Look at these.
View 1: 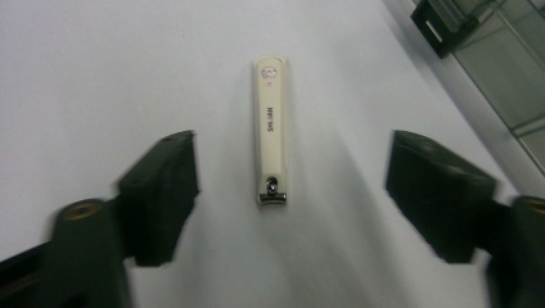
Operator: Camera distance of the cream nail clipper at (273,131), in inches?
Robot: 5.0
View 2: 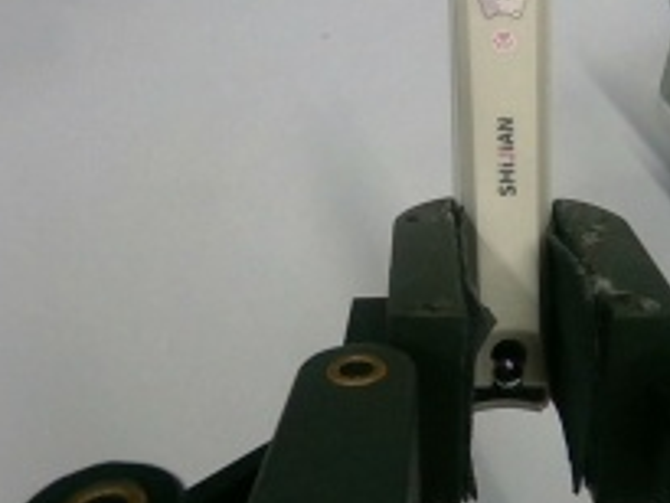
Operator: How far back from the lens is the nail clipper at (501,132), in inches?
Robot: 3.7
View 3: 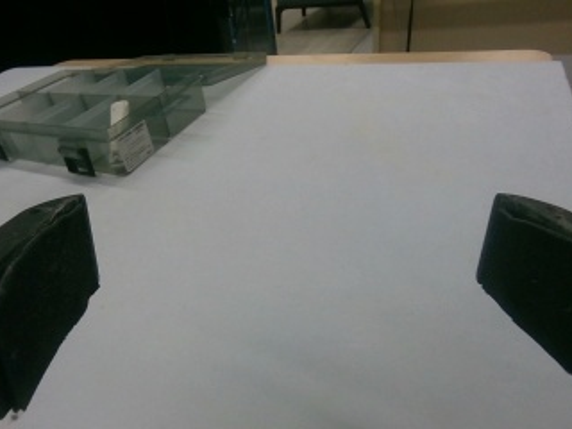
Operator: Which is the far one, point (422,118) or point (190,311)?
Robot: point (422,118)
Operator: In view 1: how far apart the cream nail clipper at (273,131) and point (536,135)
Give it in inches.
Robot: 4.3
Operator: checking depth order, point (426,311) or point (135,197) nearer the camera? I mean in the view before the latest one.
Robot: point (426,311)
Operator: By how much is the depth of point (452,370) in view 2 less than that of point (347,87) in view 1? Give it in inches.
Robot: 2.3
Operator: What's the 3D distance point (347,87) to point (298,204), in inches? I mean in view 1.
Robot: 2.4
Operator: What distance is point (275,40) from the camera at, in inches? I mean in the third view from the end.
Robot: 5.6
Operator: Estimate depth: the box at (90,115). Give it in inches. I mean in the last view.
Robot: 12.2
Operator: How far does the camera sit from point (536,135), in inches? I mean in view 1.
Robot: 4.4
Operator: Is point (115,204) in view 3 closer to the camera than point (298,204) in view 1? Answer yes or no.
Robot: No.
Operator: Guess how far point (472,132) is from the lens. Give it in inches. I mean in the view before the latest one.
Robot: 3.7
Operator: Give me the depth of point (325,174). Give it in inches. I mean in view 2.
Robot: 7.8
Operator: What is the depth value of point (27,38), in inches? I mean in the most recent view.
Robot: 34.2
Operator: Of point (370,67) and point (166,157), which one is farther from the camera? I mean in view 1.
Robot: point (370,67)
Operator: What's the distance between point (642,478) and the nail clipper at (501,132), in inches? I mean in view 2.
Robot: 1.9
